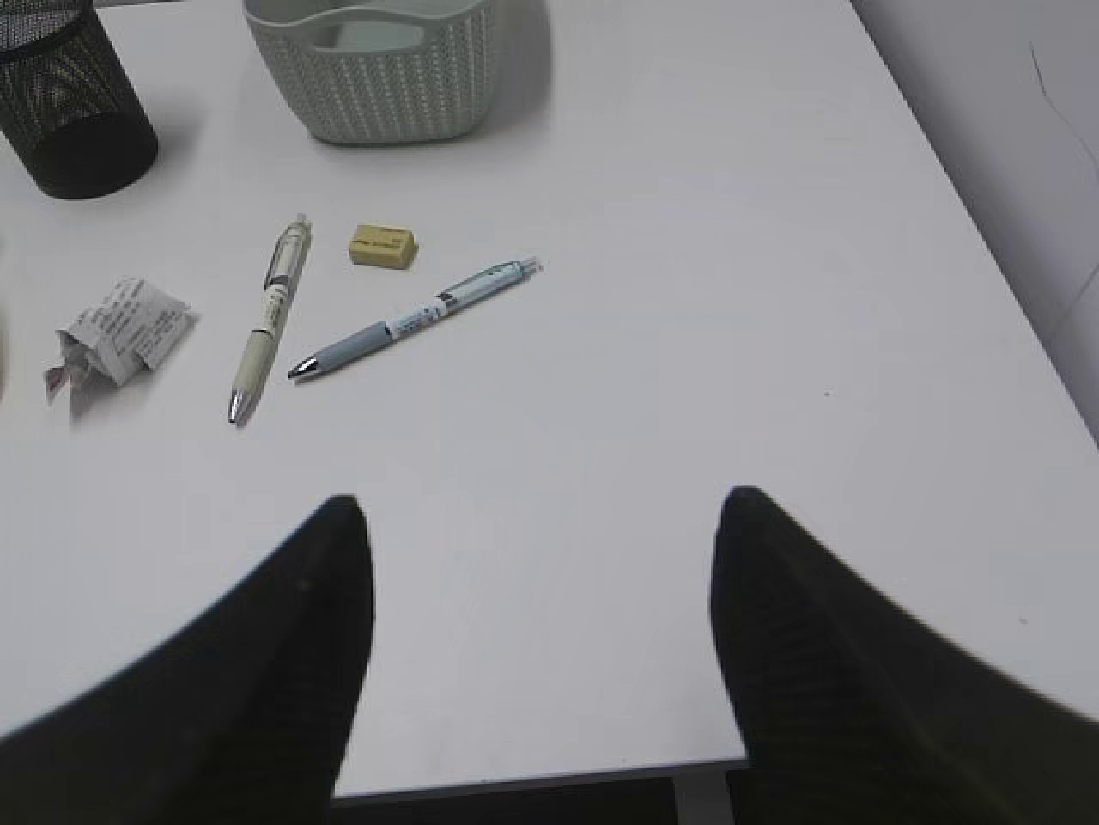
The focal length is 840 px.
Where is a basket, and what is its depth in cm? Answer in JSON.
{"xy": [383, 69], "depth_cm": 47.9}
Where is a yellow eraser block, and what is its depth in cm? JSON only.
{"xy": [375, 244], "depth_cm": 46.3}
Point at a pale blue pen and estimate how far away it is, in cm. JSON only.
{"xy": [502, 275], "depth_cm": 45.0}
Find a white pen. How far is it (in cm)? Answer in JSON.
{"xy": [280, 284], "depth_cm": 45.3}
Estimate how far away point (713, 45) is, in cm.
58.1
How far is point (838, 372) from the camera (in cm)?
40.8
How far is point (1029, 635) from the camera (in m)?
0.328
